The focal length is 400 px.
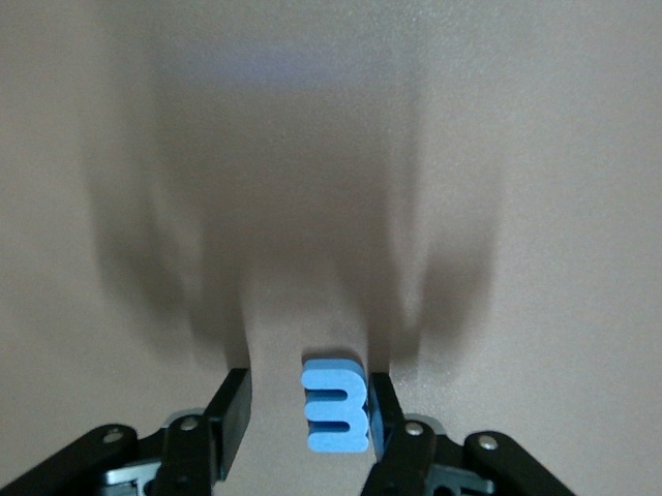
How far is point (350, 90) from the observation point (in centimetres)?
12.7

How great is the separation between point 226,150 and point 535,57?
10.1 centimetres

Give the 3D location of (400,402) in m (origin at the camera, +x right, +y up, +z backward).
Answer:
(0.026, -0.058, -0.154)

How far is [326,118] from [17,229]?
12.3 centimetres

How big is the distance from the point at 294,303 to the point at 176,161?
2.54 inches

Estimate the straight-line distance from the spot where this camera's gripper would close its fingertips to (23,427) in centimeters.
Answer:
12.7

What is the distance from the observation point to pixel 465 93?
124mm

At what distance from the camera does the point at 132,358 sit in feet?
0.524

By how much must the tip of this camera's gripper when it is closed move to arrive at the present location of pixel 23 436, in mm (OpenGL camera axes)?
(-127, -19, -11)

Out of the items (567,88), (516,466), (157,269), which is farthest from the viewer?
(157,269)

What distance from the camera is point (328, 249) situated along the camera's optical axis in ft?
0.461

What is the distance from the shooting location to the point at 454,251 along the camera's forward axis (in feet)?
0.449

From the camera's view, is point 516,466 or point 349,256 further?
point 349,256

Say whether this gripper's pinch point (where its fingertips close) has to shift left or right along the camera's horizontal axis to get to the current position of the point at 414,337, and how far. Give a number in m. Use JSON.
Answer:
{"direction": "right", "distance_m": 0.040}

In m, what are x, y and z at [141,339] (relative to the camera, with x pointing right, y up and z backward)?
(-0.076, -0.034, -0.157)

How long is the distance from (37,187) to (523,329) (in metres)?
0.182

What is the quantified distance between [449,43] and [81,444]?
0.503 ft

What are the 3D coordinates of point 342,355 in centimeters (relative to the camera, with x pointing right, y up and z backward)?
(0.3, -3.9, -15.1)

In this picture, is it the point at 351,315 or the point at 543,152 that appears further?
the point at 351,315

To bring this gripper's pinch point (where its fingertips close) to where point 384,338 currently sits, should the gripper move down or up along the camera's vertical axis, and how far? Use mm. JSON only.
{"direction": "up", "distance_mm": 31}

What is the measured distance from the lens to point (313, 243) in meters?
0.141

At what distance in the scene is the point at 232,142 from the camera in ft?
0.439

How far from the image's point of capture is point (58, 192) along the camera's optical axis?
144 mm

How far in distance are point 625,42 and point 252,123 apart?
0.115 meters

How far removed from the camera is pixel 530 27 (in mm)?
118

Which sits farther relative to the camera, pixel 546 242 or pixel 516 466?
pixel 546 242

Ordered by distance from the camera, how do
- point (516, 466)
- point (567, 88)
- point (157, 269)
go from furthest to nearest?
point (157, 269)
point (567, 88)
point (516, 466)
